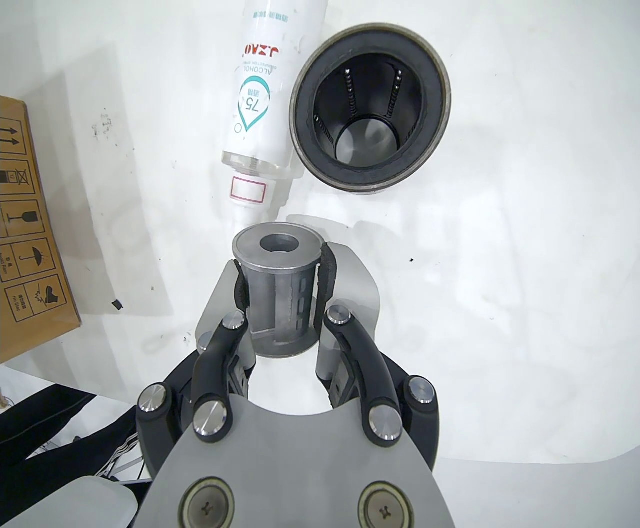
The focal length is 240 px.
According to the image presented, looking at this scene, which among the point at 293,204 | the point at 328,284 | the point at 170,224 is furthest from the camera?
the point at 170,224

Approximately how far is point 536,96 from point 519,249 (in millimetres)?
80

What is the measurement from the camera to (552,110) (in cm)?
10.8

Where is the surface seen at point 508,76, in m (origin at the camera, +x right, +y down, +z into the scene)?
(0.103, -0.092, 0.110)

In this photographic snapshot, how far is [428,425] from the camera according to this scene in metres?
0.062

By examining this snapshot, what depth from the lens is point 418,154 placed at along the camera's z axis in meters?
0.073

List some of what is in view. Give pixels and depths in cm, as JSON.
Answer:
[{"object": "bottle", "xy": [268, 99], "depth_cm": 11.1}, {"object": "black cup", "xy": [369, 107], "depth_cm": 11.4}, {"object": "metal cylinder", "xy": [278, 300], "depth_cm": 11.2}]

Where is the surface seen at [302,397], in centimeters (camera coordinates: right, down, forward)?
(-0.5, 11.5, 19.3)

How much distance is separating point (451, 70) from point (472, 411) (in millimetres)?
213

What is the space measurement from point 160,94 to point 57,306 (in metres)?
0.229

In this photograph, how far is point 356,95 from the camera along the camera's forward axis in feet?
0.324

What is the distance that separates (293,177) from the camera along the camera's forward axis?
15.3 centimetres

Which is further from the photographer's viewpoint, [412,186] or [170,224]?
[170,224]

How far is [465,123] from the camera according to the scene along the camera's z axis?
12.1cm

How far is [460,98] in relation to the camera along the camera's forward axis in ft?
0.389

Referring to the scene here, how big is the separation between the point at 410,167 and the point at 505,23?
11.7 centimetres

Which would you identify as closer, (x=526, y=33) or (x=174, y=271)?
(x=526, y=33)

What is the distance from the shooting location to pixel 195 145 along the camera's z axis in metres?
0.166
